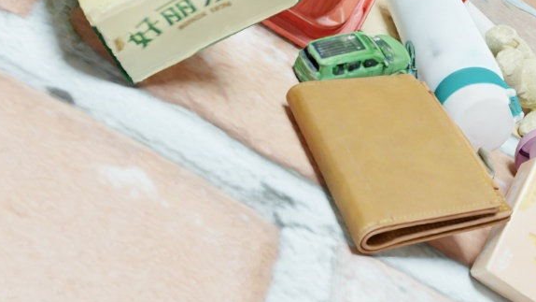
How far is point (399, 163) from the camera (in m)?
0.53
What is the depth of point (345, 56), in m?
0.61
